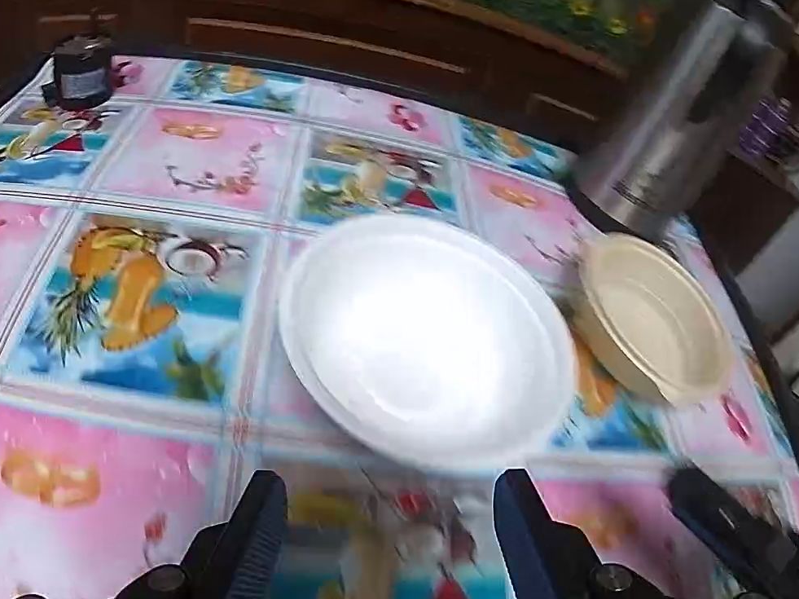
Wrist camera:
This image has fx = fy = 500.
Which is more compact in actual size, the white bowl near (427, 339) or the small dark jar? The small dark jar.
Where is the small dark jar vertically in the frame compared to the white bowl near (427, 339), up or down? Up.
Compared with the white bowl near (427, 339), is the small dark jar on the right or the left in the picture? Left.
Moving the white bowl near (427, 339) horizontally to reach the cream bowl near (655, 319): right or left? Right.
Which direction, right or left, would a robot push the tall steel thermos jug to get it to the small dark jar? Left.
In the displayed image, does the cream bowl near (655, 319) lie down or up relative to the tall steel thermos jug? Down.
